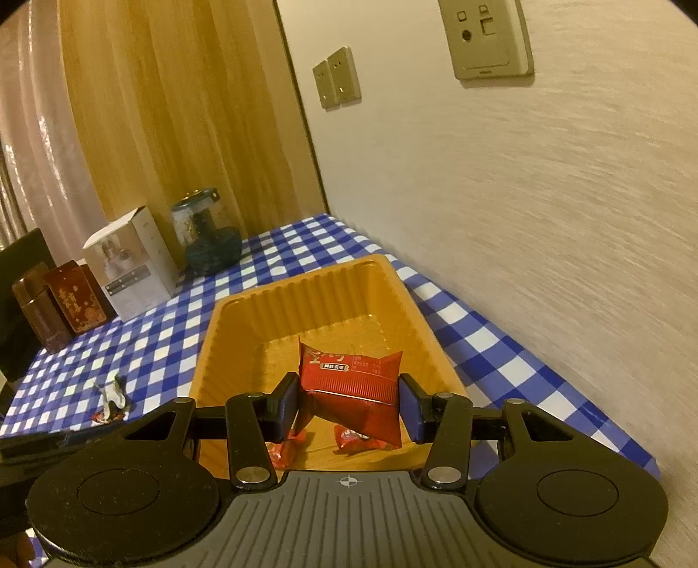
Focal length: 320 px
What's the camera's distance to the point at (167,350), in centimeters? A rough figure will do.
About 44 centimeters from the camera.
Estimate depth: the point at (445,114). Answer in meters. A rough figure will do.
0.27 meters.
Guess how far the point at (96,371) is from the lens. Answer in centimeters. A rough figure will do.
Estimated at 44 centimeters.
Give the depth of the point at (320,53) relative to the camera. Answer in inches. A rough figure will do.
Roughly 17 inches from the viewpoint.
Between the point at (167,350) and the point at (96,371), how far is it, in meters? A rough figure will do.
roughly 0.17 meters
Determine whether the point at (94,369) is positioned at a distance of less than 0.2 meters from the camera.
no
